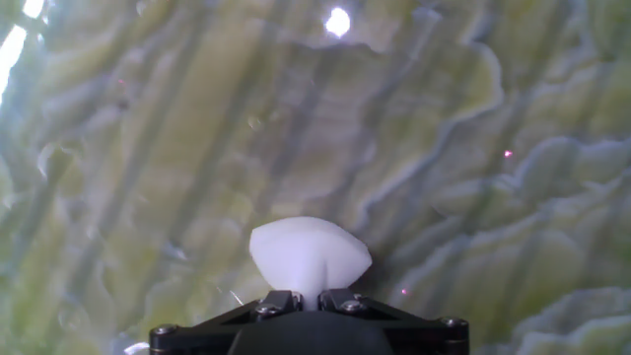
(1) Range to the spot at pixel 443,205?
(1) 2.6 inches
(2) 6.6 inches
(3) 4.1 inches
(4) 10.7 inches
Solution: (4) 10.7 inches
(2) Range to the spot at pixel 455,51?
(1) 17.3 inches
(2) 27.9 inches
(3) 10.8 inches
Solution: (3) 10.8 inches
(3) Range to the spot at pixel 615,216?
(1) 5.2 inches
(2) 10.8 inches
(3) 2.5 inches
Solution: (2) 10.8 inches
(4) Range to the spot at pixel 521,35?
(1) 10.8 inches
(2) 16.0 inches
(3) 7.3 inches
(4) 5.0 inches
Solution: (1) 10.8 inches
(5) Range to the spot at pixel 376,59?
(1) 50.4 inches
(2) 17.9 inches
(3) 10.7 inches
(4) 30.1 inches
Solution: (3) 10.7 inches
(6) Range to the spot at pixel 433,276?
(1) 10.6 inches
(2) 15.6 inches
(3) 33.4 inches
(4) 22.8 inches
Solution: (1) 10.6 inches
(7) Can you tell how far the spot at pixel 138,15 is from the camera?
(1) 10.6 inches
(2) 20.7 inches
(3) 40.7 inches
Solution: (1) 10.6 inches
